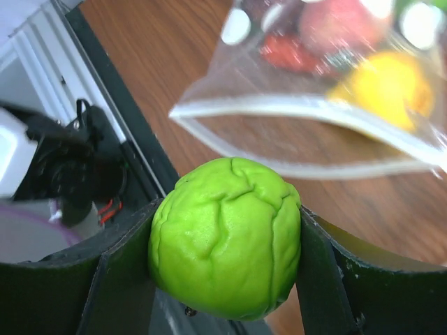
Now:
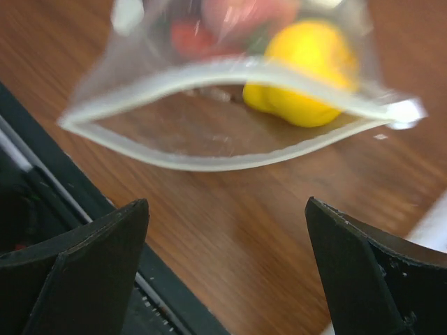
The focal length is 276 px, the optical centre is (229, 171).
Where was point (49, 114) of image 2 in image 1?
[146, 100]
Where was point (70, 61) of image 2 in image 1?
[170, 58]
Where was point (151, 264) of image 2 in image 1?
hidden
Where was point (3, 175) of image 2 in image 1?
[105, 143]
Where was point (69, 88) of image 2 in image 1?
[166, 81]
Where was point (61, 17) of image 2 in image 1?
[169, 19]
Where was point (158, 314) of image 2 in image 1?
hidden
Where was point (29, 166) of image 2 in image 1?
[125, 140]
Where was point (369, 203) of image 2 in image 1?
[410, 231]
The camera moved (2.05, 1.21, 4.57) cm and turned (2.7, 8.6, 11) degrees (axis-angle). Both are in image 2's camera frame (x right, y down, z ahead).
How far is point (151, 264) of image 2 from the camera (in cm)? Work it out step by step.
Same point in image 1: hidden, so can't triangulate
Depth: about 26.9 cm
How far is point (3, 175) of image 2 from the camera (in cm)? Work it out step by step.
Same point in image 1: (105, 143)
Lens distortion: small
With the camera's turn undone = (105, 143) rotated by (-2.7, -8.6, -11) degrees = (50, 185)
Shift in x = 50 - 3 = 47 px
Pixels from centre = 50 - 229 = -179 px
Depth = (focal length * move right - pixels from centre * move ahead) / shift = (276 * 2.05 - (-179) * 4.57) / 47 = (565.8 - (-818.03)) / 47 = 1383.83 / 47 = 29.4 cm
